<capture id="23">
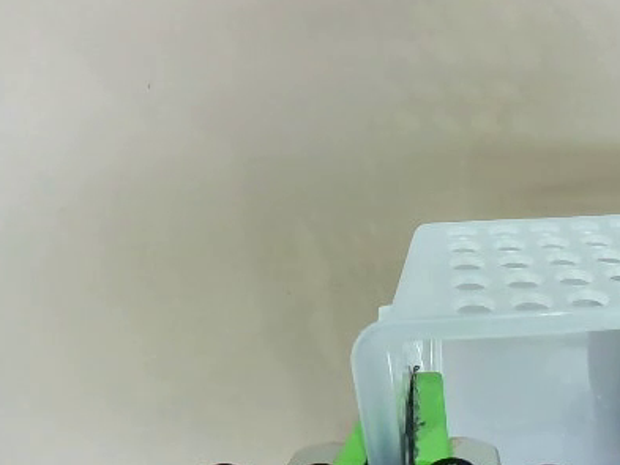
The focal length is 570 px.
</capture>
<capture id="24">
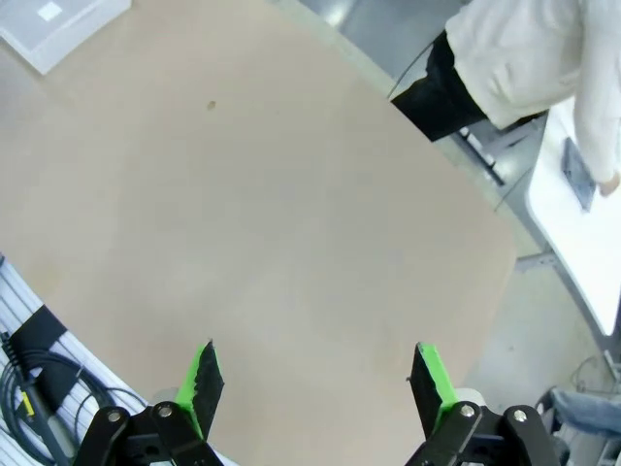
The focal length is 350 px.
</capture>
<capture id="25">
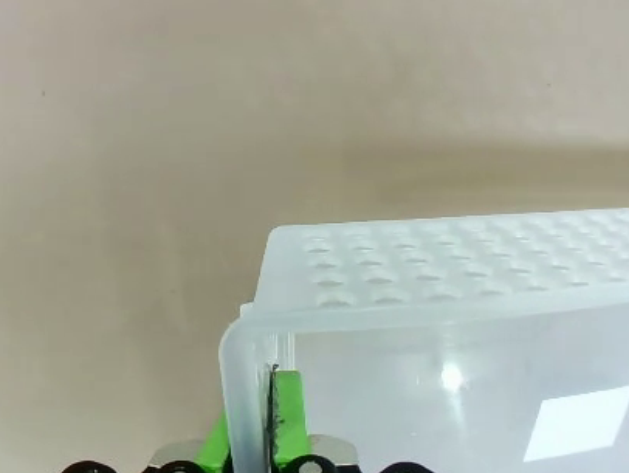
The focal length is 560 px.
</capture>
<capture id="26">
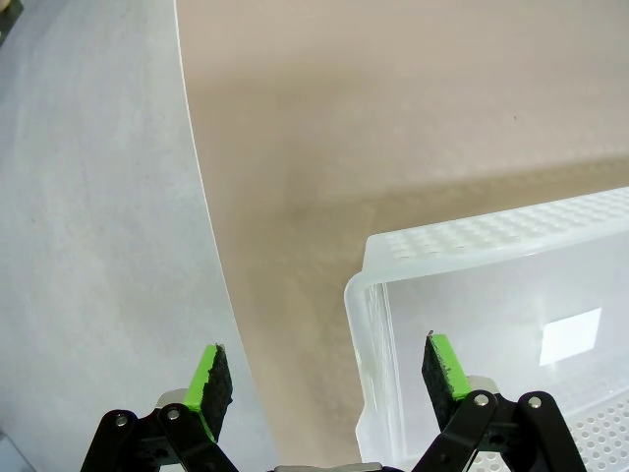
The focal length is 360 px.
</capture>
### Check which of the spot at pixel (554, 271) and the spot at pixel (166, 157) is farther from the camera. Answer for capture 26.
The spot at pixel (166, 157) sits farther back.

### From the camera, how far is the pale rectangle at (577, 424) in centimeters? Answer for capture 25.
It's roughly 21.1 centimeters from the lens.

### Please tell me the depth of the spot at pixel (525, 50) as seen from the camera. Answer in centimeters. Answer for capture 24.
It's roughly 56.3 centimeters from the lens.

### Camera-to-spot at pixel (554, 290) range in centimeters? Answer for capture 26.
Depth: 18.4 centimeters.

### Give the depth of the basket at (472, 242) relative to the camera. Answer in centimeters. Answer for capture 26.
Depth: 13.4 centimeters.

